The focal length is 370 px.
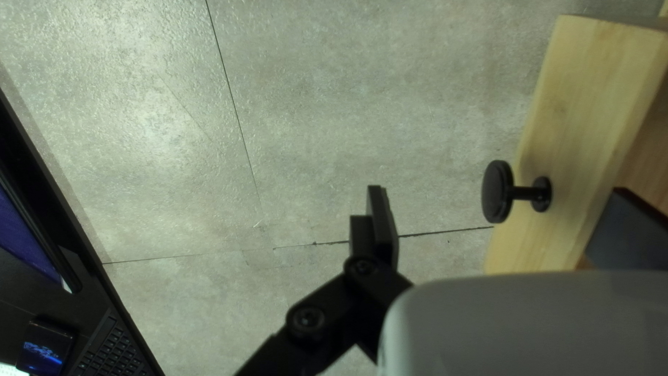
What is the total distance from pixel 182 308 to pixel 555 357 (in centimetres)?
39.2

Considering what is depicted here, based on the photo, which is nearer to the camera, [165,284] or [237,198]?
[237,198]

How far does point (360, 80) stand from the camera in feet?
0.888

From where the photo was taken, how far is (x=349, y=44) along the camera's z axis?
25.9 cm

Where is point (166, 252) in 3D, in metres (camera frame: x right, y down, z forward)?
(-0.159, 0.061, 0.353)

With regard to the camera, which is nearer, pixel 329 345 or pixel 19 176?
pixel 329 345

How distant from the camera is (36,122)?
0.292 metres

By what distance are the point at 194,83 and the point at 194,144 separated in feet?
0.163

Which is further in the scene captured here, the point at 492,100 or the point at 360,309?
the point at 492,100

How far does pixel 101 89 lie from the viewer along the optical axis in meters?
0.278

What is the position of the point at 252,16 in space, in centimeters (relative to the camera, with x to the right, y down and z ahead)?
(-5.5, -11.7, 25.1)

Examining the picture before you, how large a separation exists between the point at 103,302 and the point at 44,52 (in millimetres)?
250

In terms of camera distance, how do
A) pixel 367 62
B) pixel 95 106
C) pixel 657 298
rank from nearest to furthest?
1. pixel 657 298
2. pixel 367 62
3. pixel 95 106

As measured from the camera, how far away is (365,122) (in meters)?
0.286

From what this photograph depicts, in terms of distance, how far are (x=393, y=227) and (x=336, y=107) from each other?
0.584ft

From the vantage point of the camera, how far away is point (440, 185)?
1.023 ft

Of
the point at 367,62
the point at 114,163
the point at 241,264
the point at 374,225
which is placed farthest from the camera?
the point at 241,264

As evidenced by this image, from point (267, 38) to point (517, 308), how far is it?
239 mm

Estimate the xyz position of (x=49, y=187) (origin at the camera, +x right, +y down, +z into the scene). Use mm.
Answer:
(-244, -1, 319)

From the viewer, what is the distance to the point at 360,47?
259 mm

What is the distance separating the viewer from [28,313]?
647 mm

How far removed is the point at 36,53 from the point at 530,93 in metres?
0.359

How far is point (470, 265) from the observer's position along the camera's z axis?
35.3 cm
